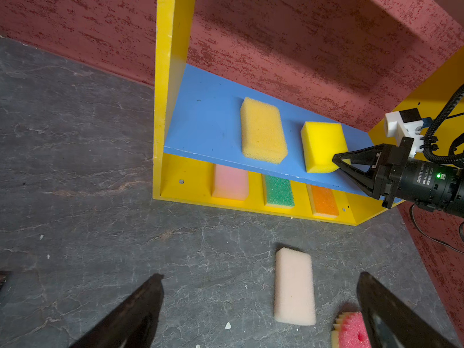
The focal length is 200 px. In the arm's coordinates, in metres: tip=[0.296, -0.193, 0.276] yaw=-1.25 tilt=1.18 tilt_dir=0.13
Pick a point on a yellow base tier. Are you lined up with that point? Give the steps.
Yellow base tier: at (187, 174)
Going straight down, the gripper lands at: (180, 322)
Gap right in the image ~ -0.041 m (measured in the arm's xy plane; from this camera angle, the point appears right of the landing spot)
Gap up in the image ~ 0.228 m
Image right, in the arm's axes = (cos(yaw), sin(yaw)) = (cos(-1.25), sin(-1.25)) = (0.315, -0.949)
Image up, in the arm's axes = (-sin(yaw), cos(yaw)) = (0.949, 0.315)
Move = gap right * image right + gap up * image up = -0.041 * (0.315, -0.949) + 0.228 * (0.949, 0.315) = (0.203, 0.111) m
Target = tip + move = (0.296, -0.193) + (0.203, 0.111) = (0.499, -0.082) m
Length of the move = sqrt(0.203**2 + 0.111**2) = 0.231 m
Lined up (within 0.02 m)? 0.231 >= 0.02, so no
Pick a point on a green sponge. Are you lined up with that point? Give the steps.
Green sponge: at (278, 193)
Going straight down, the gripper lands at: (180, 322)
Gap right in the image ~ 0.156 m
Gap up in the image ~ 0.223 m
Image right, in the arm's axes = (cos(yaw), sin(yaw)) = (cos(-1.25), sin(-1.25)) = (0.315, -0.949)
Image up, in the arm's axes = (-sin(yaw), cos(yaw)) = (0.949, 0.315)
Move = gap right * image right + gap up * image up = 0.156 * (0.315, -0.949) + 0.223 * (0.949, 0.315) = (0.261, -0.078) m
Target = tip + move = (0.296, -0.193) + (0.261, -0.078) = (0.557, -0.271) m
Length of the move = sqrt(0.261**2 + (-0.078)**2) = 0.272 m
Lined up (within 0.02 m)? 0.272 >= 0.02, so no
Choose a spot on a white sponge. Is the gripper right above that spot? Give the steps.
White sponge: at (294, 295)
Going straight down, the gripper lands at: (180, 322)
Gap right in the image ~ 0.180 m
Gap up in the image ~ 0.036 m
Image right, in the arm's axes = (cos(yaw), sin(yaw)) = (cos(-1.25), sin(-1.25)) = (0.315, -0.949)
Image up, in the arm's axes = (-sin(yaw), cos(yaw)) = (0.949, 0.315)
Move = gap right * image right + gap up * image up = 0.180 * (0.315, -0.949) + 0.036 * (0.949, 0.315) = (0.091, -0.159) m
Target = tip + move = (0.296, -0.193) + (0.091, -0.159) = (0.387, -0.352) m
Length of the move = sqrt(0.091**2 + (-0.159)**2) = 0.183 m
Lined up (within 0.02 m)? 0.183 >= 0.02, so no
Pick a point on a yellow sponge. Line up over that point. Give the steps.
Yellow sponge: at (265, 146)
Going straight down, the gripper lands at: (180, 322)
Gap right in the image ~ 0.055 m
Gap up in the image ~ 0.197 m
Image right, in the arm's axes = (cos(yaw), sin(yaw)) = (cos(-1.25), sin(-1.25)) = (0.315, -0.949)
Image up, in the arm's axes = (-sin(yaw), cos(yaw)) = (0.949, 0.315)
Move = gap right * image right + gap up * image up = 0.055 * (0.315, -0.949) + 0.197 * (0.949, 0.315) = (0.204, 0.010) m
Target = tip + move = (0.296, -0.193) + (0.204, 0.010) = (0.500, -0.183) m
Length of the move = sqrt(0.204**2 + 0.010**2) = 0.204 m
Lined up already (within 0.02 m)? 0.204 >= 0.02, so no
